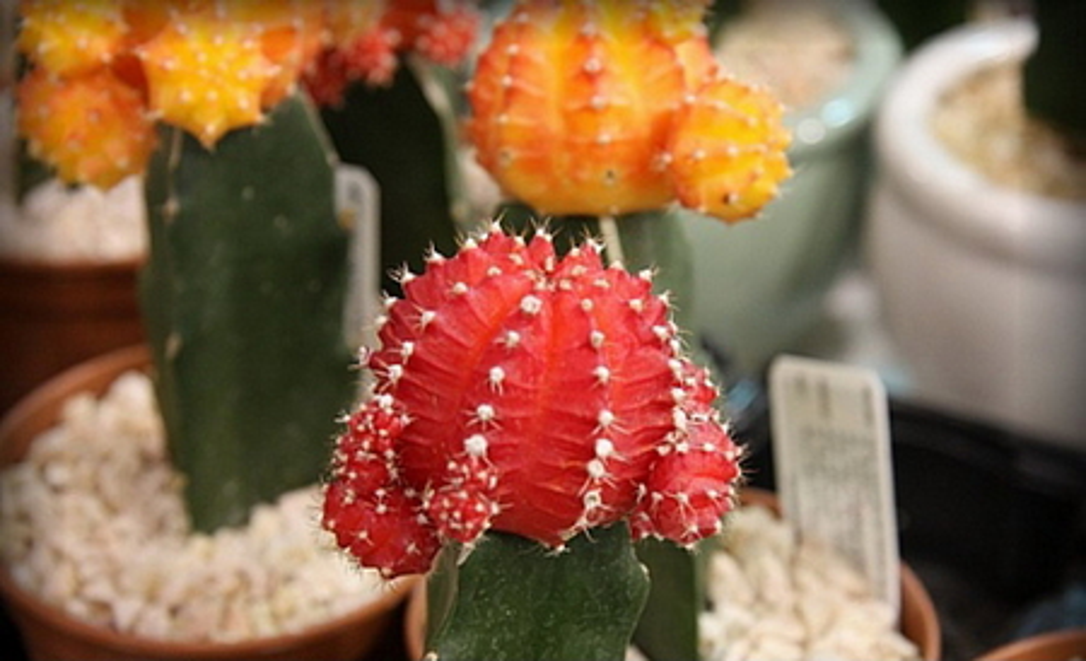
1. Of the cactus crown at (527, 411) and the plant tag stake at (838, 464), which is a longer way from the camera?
plant tag stake
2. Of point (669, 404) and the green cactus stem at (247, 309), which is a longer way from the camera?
green cactus stem at (247, 309)
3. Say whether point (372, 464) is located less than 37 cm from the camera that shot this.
Yes.
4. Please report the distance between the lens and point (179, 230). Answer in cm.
35.8
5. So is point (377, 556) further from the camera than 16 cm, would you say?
Yes.
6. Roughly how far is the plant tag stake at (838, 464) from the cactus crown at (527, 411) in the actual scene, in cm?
11.0
